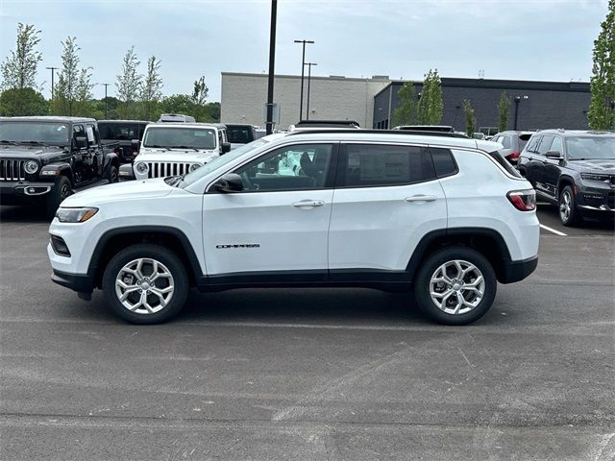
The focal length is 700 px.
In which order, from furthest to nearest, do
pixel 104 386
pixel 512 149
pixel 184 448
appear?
pixel 512 149 > pixel 104 386 > pixel 184 448

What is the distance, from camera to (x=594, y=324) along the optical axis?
22.4 ft

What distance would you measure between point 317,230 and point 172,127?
969cm

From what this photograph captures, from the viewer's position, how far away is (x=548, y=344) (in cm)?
616

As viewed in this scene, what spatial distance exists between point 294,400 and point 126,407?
1.12m

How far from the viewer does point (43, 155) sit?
12.8 metres

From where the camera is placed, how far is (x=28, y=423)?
171 inches

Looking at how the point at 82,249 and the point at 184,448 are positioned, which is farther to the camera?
the point at 82,249

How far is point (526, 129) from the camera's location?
54.9m

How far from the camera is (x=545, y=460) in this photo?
13.1 feet

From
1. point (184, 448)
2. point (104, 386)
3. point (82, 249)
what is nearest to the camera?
point (184, 448)

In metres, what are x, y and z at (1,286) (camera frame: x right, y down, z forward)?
(-3.45, 0.63, 7.86)

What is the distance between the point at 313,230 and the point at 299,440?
2.56 metres

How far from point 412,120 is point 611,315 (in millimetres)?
44496

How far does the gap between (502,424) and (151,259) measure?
3433 mm

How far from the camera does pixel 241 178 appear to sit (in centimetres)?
640

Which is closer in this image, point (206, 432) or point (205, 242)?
point (206, 432)

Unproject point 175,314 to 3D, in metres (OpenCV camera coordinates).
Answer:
(-1.23, 0.78, 6.46)

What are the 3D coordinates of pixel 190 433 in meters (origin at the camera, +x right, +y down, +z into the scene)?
(-0.71, 1.24, 4.23)

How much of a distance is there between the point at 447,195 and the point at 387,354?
168 centimetres

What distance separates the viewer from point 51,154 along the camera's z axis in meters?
13.0

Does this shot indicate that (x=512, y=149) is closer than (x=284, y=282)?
No

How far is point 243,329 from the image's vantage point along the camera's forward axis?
639cm
